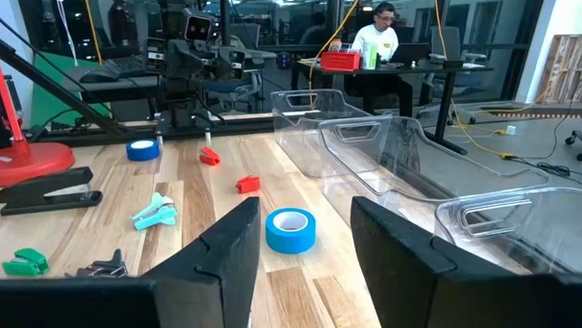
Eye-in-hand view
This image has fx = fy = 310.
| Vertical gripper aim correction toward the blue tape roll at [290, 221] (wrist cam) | down |
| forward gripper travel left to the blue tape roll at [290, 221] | 23.6 centimeters |
